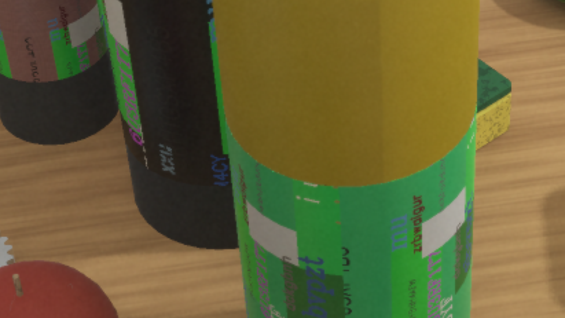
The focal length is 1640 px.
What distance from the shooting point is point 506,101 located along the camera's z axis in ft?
2.507

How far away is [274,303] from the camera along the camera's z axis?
1.966 feet

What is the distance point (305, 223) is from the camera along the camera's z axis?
55.7 centimetres

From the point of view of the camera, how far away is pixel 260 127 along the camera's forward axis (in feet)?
1.766

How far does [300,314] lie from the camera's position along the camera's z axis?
59.3 cm

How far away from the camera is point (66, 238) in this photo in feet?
2.451

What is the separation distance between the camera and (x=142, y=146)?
0.712m

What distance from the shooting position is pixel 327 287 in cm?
57.7

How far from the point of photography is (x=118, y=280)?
2.385 ft
